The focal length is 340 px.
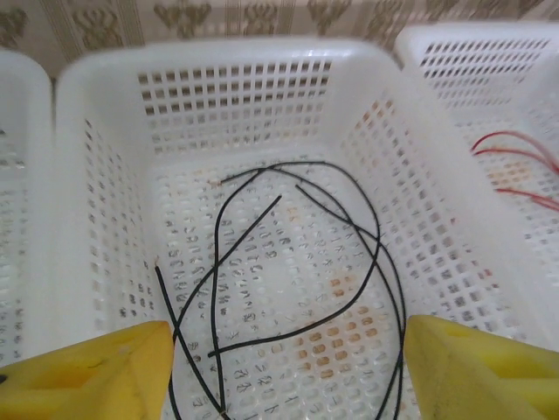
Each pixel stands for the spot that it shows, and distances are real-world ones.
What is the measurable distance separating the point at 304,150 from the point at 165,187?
145 millimetres

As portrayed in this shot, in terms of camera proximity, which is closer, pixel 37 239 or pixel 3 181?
pixel 37 239

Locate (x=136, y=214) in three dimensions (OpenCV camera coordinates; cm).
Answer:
(-11.7, 0.3, 27.2)

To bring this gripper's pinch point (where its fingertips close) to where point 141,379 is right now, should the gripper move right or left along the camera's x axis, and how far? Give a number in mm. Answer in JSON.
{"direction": "left", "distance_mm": 34}

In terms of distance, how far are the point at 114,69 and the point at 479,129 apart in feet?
1.33

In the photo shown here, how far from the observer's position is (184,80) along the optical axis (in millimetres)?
271

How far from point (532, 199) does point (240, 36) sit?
36.3cm

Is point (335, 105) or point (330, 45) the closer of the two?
point (330, 45)

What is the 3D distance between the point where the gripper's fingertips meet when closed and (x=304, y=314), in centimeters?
19.4

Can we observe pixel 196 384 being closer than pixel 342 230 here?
Yes

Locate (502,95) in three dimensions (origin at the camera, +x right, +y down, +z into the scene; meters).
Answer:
(0.280, -0.146, 0.428)

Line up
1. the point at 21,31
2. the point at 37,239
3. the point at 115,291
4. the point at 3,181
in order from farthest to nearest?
the point at 3,181 → the point at 21,31 → the point at 115,291 → the point at 37,239

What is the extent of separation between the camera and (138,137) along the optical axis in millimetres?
289

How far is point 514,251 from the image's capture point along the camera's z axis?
0.728 ft

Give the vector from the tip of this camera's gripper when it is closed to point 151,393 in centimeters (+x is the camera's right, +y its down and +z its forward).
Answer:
(-3.4, 1.0, -1.1)

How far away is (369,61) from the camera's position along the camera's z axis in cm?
29.6

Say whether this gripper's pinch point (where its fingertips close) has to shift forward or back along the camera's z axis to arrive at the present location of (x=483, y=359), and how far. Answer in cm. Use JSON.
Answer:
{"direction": "back", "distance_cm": 2.3}

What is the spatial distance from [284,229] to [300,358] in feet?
0.36

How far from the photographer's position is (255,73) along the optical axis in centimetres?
28.7

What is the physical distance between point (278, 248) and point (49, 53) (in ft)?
0.84

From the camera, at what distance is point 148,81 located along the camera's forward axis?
0.26 metres

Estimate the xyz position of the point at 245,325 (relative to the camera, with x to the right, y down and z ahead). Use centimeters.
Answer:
(-2.9, 9.1, 26.8)

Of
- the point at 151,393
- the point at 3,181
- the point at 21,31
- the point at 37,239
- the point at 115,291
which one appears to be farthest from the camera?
the point at 3,181

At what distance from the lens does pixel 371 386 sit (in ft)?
0.86

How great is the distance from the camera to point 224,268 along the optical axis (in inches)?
11.28

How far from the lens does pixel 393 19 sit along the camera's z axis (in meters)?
0.37

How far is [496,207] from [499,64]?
0.803 ft
